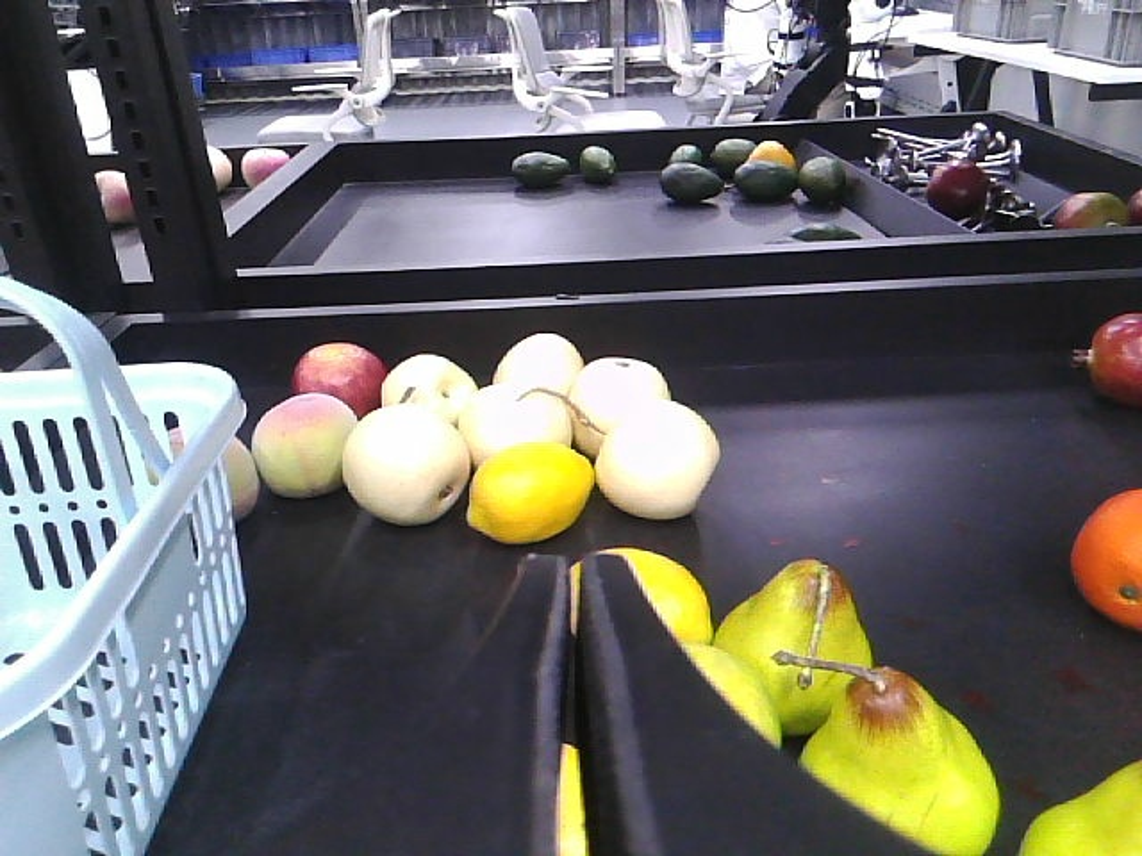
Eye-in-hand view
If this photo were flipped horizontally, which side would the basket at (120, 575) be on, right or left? right
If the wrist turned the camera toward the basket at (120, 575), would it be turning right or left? left
